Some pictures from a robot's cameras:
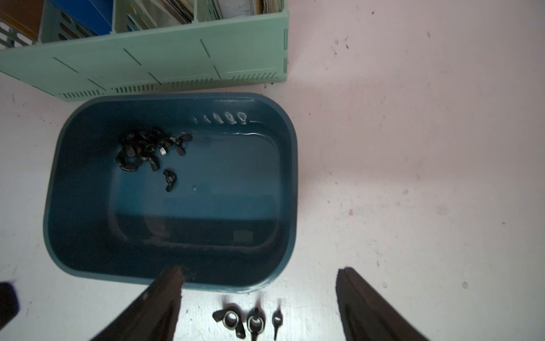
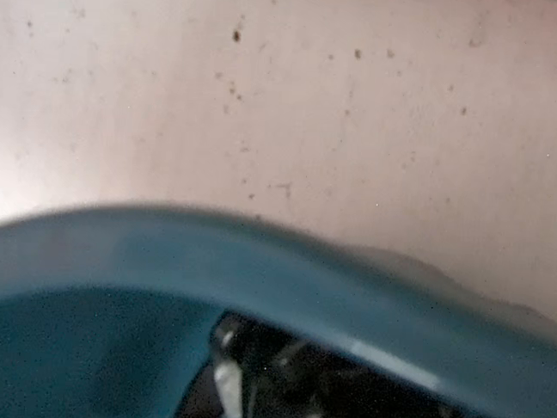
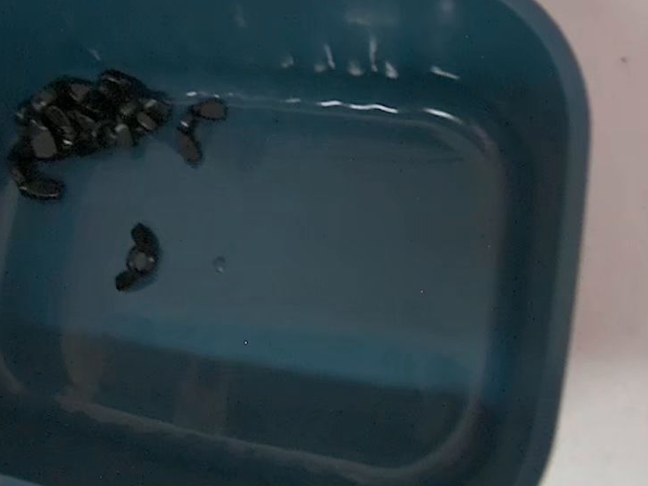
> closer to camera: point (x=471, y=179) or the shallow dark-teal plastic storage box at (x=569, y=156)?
shallow dark-teal plastic storage box at (x=569, y=156)
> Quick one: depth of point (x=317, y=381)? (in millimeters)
226
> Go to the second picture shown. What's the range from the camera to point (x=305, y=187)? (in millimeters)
114
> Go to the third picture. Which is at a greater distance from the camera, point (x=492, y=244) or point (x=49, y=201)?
point (x=49, y=201)
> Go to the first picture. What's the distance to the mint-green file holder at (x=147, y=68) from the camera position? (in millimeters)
224
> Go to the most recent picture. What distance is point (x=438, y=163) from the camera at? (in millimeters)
234
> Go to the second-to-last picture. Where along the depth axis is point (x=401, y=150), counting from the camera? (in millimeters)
105
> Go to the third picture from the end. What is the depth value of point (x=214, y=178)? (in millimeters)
241
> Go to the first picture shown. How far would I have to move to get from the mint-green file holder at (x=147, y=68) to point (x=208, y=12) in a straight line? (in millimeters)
92
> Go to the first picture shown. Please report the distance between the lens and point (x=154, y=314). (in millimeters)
70
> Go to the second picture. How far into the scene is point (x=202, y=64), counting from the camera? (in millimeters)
122
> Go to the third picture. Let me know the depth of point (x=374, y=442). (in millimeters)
217
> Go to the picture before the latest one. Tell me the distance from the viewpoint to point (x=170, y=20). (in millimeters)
124
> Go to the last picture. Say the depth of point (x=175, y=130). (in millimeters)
258
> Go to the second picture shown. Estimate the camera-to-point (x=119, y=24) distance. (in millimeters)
129
